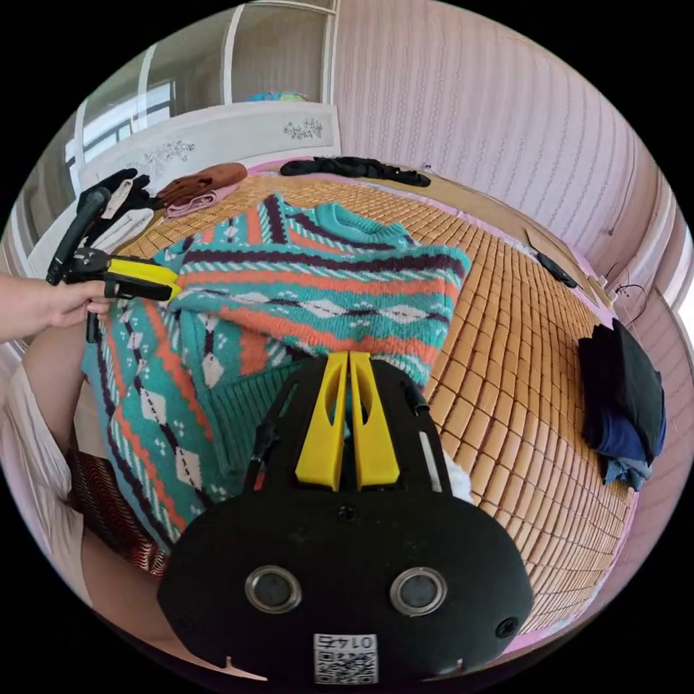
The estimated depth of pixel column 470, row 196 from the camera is 76.1 centimetres.
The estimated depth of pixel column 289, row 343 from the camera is 17.1 centimetres.
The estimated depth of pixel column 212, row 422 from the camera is 13.5 centimetres.
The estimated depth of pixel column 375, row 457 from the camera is 6.3 centimetres.
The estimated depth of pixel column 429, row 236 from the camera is 38.0 centimetres.
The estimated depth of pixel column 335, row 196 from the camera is 51.2 centimetres.
